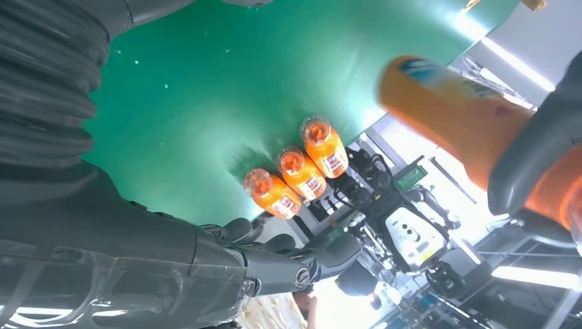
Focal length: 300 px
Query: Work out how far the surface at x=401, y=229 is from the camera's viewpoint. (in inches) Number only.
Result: 50.0
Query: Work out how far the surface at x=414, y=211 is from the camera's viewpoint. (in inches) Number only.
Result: 50.2
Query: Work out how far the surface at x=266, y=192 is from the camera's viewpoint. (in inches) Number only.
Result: 21.2
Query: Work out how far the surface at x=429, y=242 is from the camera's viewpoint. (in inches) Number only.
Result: 48.2
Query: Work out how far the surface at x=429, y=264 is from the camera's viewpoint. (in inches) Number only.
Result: 47.9
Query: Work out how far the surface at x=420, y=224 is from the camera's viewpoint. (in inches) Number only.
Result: 49.2
